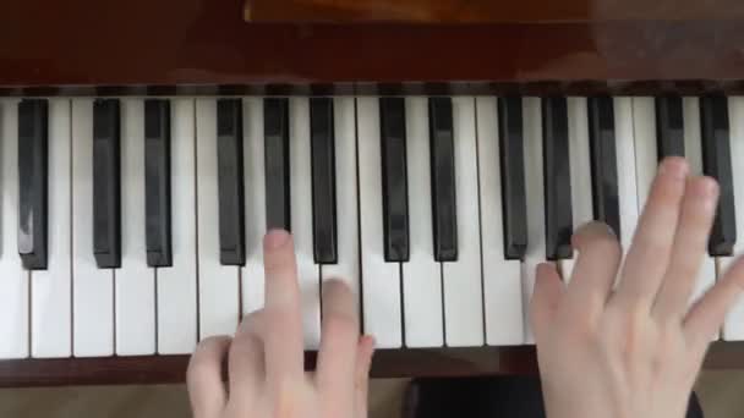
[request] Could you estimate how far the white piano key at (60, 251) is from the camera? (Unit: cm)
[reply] Around 81.7 cm.
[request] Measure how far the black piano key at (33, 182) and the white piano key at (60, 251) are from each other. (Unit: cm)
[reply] approx 4.2 cm
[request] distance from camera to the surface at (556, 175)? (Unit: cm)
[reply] I'd estimate 82.0 cm.
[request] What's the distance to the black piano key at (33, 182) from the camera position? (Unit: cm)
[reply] About 81.0 cm from the camera.
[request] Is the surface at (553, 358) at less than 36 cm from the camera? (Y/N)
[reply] N
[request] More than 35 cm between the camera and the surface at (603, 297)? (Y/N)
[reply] Y
